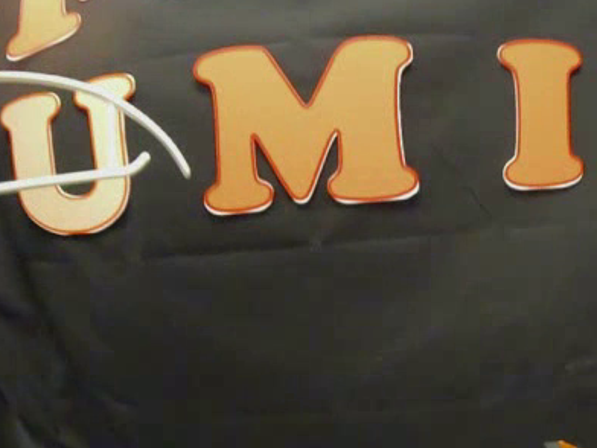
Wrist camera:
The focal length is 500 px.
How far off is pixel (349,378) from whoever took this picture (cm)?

86.2 centimeters

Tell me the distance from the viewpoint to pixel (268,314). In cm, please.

86.5 centimeters

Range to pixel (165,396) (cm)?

92.2 centimeters

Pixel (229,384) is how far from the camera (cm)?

89.6 centimeters

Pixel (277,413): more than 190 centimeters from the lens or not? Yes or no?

no

